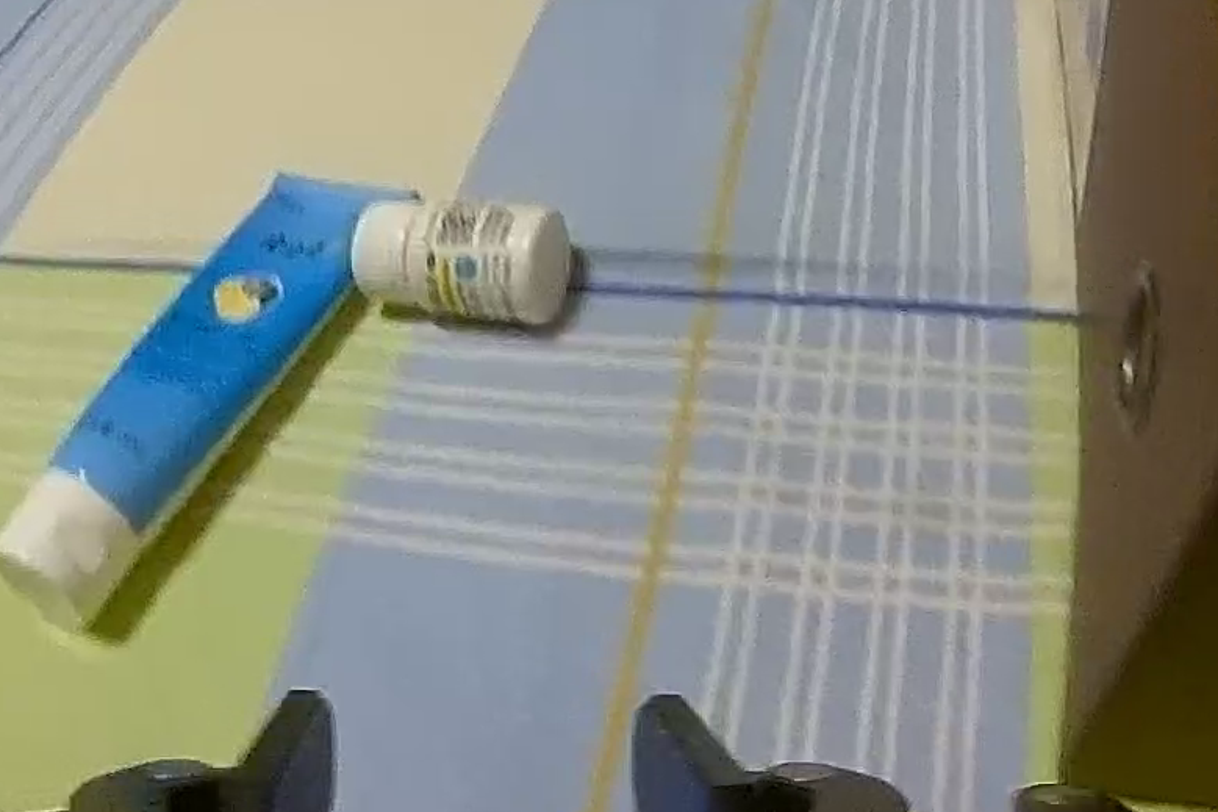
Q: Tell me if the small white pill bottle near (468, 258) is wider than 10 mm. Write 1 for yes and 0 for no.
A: 1
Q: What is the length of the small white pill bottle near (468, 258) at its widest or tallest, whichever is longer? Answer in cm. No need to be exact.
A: That's around 5 cm.
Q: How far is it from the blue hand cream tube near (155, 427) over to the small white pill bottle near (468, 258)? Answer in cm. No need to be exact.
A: It comes to 8 cm.
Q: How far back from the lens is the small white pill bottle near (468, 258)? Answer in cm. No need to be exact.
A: Close to 26 cm.
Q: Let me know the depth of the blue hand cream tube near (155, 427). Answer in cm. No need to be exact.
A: About 25 cm from the camera.
